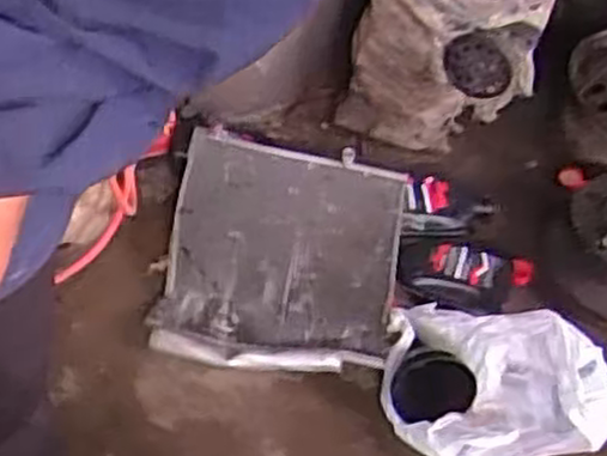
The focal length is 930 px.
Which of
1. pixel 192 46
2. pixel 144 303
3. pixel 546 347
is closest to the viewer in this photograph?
pixel 192 46

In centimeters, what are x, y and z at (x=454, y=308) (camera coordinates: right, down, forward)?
(22.1, 11.8, 137.0)

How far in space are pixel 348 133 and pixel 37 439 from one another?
73.6 centimetres

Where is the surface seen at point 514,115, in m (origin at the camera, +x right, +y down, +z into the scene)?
(0.329, -0.176, 1.472)

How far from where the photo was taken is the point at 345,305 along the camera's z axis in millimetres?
1430

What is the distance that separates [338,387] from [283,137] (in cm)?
46.6

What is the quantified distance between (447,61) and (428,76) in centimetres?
11.0

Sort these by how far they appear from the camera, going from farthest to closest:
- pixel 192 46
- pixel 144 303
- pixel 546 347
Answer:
pixel 144 303 → pixel 546 347 → pixel 192 46

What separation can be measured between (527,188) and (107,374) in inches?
29.38

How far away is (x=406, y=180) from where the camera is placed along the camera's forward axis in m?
1.518

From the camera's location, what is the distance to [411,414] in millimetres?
1310

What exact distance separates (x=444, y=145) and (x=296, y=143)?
251 millimetres

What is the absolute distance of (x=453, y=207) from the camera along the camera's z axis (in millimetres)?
1448

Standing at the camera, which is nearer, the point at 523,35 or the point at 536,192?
the point at 523,35

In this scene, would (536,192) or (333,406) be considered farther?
(536,192)

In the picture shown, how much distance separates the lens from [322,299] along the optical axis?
1439 millimetres

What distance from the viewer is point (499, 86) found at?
1397 mm

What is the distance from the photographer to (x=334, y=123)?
159.7cm

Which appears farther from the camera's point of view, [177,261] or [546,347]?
[177,261]

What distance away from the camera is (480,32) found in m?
1.398

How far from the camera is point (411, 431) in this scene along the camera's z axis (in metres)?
1.306

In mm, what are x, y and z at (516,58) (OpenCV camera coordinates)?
(312, -249, 1381)

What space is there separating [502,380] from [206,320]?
0.449 m
